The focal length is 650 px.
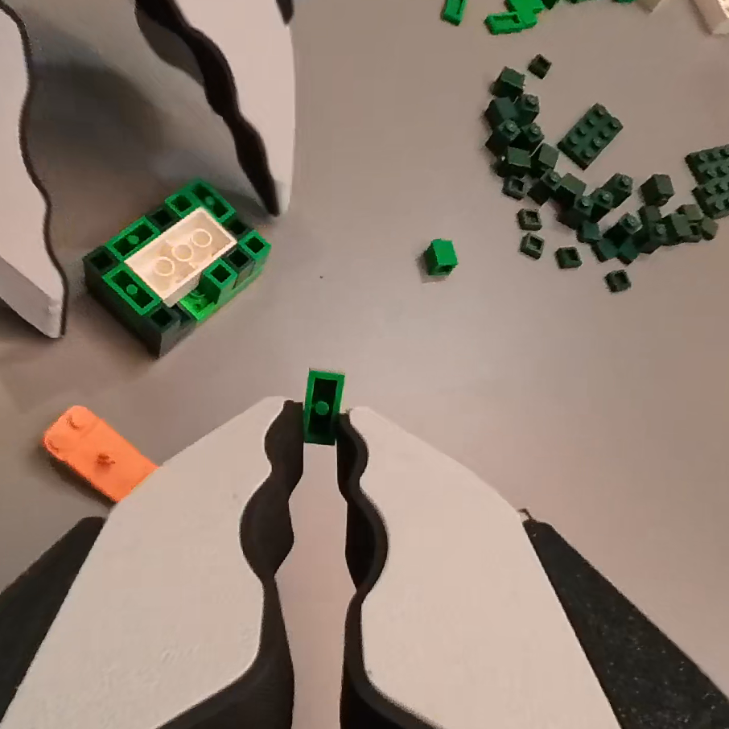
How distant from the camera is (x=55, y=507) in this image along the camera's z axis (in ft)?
0.572

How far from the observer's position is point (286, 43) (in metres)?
0.197

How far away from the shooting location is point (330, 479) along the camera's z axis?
20.5 cm

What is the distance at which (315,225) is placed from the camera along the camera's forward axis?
0.242m
